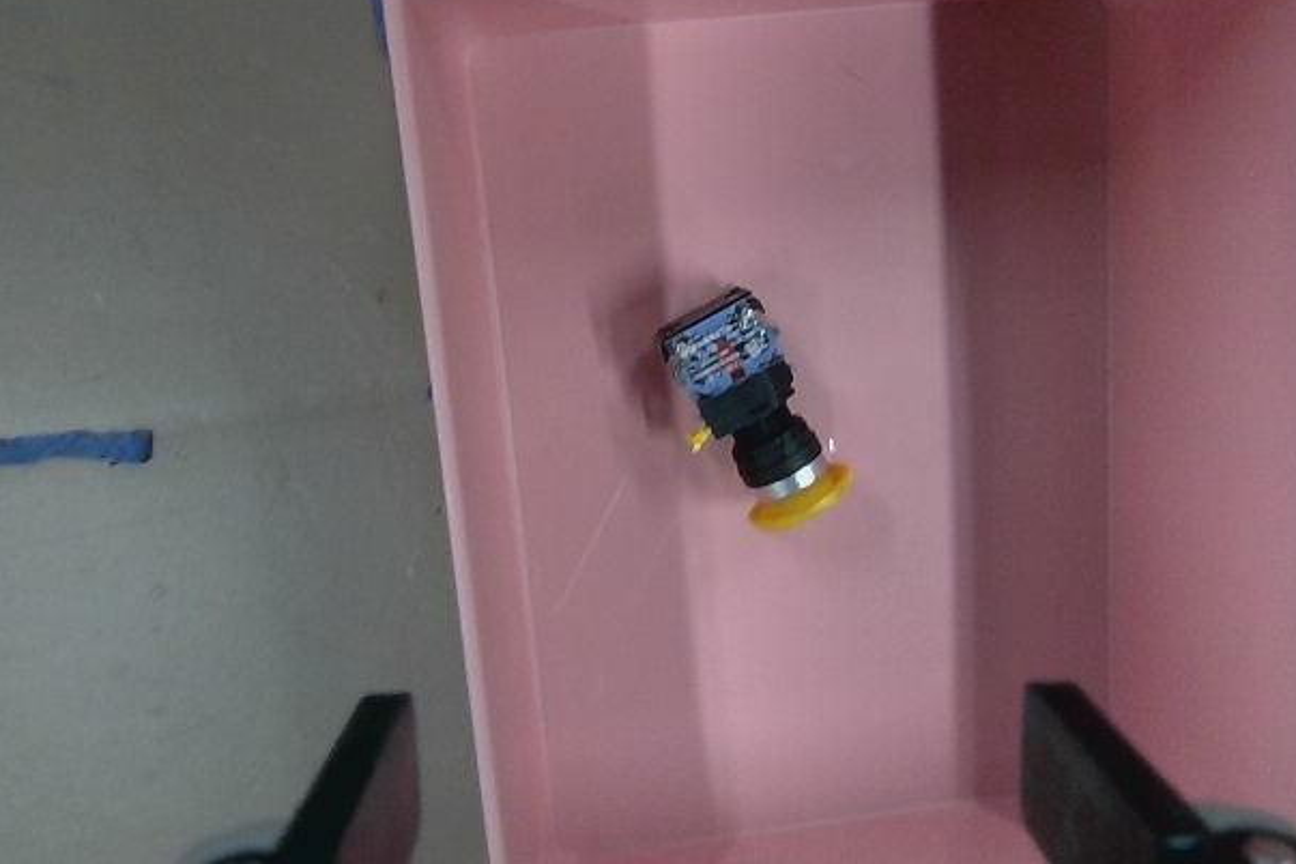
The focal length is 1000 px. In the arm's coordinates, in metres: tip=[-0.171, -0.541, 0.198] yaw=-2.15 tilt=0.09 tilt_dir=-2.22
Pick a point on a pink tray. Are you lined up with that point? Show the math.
Pink tray: at (1000, 138)
Where the gripper would land: (625, 456)
Offset right in the picture ≈ 0.133 m
Offset up in the picture ≈ 0.107 m
Picture right, in the arm's axes = (cos(yaw), sin(yaw)) = (cos(-2.15), sin(-2.15)) = (-0.547, -0.837)
Picture up, in the arm's axes = (-sin(yaw), cos(yaw)) = (0.837, -0.547)
Move = offset right · picture right + offset up · picture up = 0.133 · (-0.547, -0.837) + 0.107 · (0.837, -0.547) = (0.017, -0.170) m
New position = tip + move = (-0.171, -0.541) + (0.017, -0.170) = (-0.154, -0.711) m
Distance to move = √(0.017² + (-0.170)²) = 0.171 m
Lined up (within 0.02 m)? 0.171 ≥ 0.02, so no
